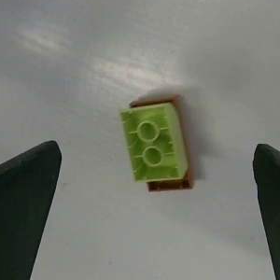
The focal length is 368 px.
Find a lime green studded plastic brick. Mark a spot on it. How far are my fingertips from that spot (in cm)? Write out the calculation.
Where the fingertips would meet: pixel (154, 152), depth ≈ 14.9 cm
Lime green studded plastic brick: pixel (154, 143), depth ≈ 22.7 cm
Forward = object depth − fingertip depth = 22.7 − 14.9 = 7.8 cm
Right of the fingertips ≈ -0.3 cm
Down from the fingertips ≈ 0.4 cm
Distance = √(forward² + right² + down²) = √(7.8² + (-0.3)² + 0.4²) = 7.8 cm
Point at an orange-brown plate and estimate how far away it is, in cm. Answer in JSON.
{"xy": [171, 185], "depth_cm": 25.3}
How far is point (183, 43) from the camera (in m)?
0.233
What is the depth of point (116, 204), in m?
0.276
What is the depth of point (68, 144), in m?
0.273
